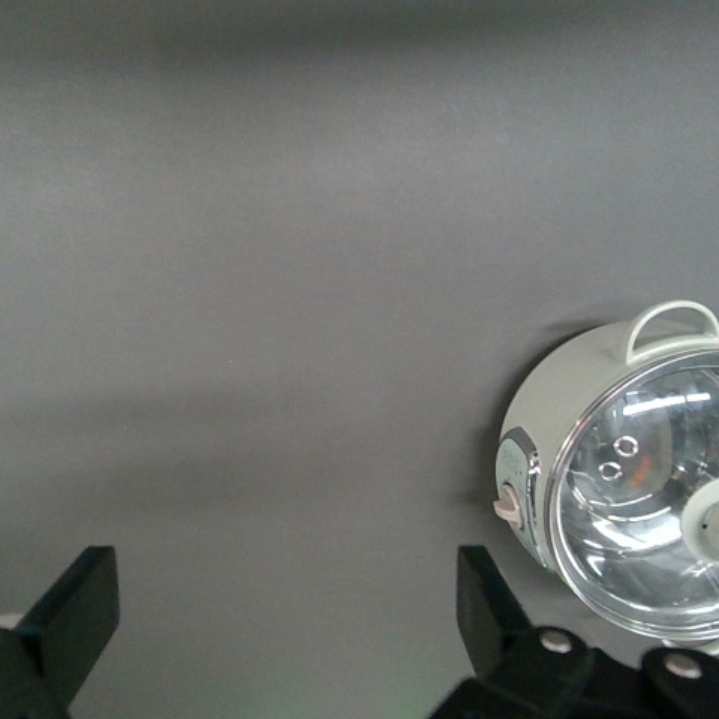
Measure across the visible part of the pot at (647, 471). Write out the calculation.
True span ≈ 25.9 cm
Opposite edges: (640, 315), (640, 634)
Apparent span = 634 - 315 = 319 px
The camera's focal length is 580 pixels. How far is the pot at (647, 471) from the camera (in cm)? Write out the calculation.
Distance from the camera = focal length * true span / apparent span = 580 * 25.9 / 319 = 47.1 cm
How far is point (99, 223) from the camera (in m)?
0.525
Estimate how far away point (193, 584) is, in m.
0.609
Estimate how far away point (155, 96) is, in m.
0.501
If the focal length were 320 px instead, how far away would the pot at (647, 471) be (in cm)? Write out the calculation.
Distance from the camera = focal length * true span / apparent span = 320 * 25.9 / 319 = 26.0 cm
